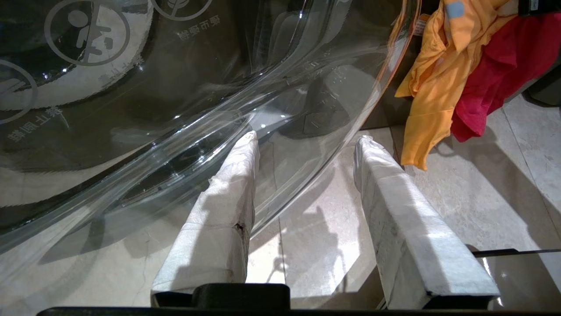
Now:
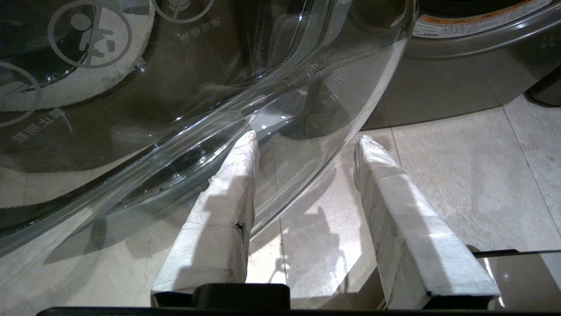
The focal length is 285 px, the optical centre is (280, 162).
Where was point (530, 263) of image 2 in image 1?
[529, 263]
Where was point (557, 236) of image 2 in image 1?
[555, 235]
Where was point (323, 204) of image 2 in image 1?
[322, 204]
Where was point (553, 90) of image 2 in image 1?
[551, 89]
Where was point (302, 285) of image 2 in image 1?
[301, 285]
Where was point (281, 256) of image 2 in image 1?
[280, 256]
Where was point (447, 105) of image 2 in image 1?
hidden
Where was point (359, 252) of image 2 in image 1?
[358, 252]
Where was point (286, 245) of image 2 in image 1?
[285, 245]
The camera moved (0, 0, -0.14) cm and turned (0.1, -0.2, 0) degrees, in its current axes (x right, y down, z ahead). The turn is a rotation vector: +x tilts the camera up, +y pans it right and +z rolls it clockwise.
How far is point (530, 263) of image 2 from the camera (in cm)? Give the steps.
Same point in image 1: (529, 263)
Lens distortion: small
With the camera's turn undone = (529, 263) rotated by (-0.1, 0.2, 0) degrees = (531, 264)
Shift in x = 531 - 530 = 1 px, too small to triangulate
Depth by eye ~ 44.1 cm
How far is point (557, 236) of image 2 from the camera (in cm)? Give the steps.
Same point in image 1: (555, 235)
Lens distortion: small
With the camera's turn undone = (555, 235) rotated by (-0.1, 0.2, 0) degrees = (557, 236)
Shift in x = 557 - 557 = 0 px, too small to triangulate
Depth by eye ~ 69.1 cm
